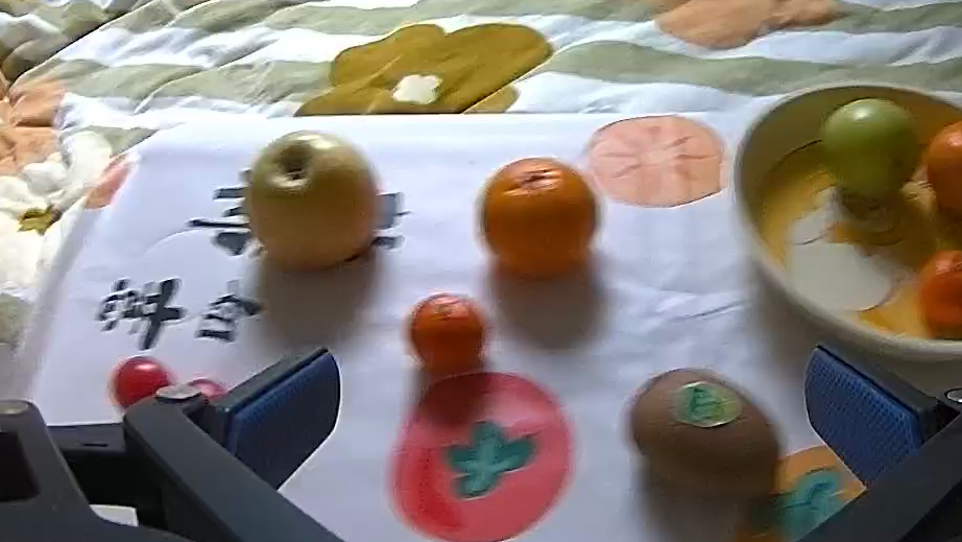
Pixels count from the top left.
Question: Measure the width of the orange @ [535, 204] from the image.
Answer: Approximately 5.5 cm

